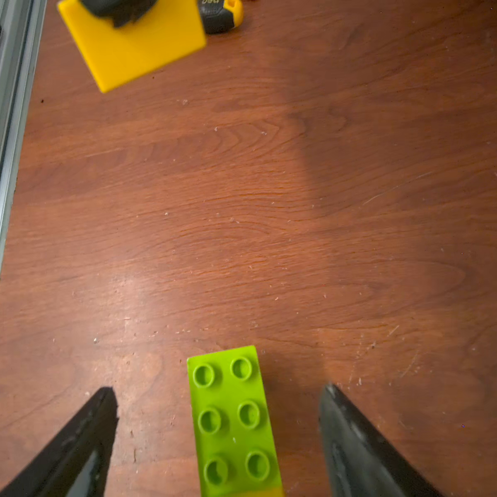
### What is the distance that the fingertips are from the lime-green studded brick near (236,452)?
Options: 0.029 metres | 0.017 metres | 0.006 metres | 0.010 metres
0.029 metres

